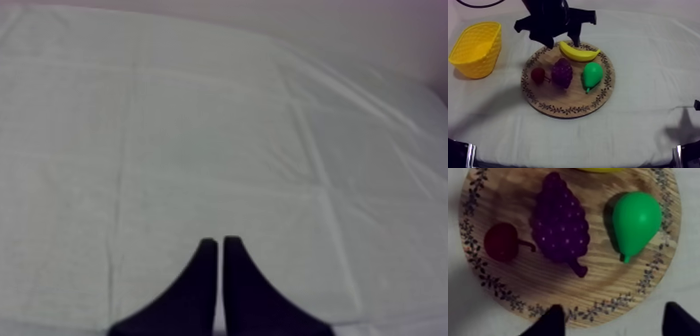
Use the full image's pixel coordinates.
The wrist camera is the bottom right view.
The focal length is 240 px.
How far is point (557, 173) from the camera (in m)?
0.297
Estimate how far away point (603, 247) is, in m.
0.345
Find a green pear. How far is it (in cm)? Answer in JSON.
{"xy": [636, 217], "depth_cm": 28.7}
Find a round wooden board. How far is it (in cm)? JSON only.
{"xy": [592, 279], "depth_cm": 34.7}
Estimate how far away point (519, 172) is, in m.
0.304
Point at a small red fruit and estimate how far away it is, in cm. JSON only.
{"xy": [501, 242], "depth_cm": 27.2}
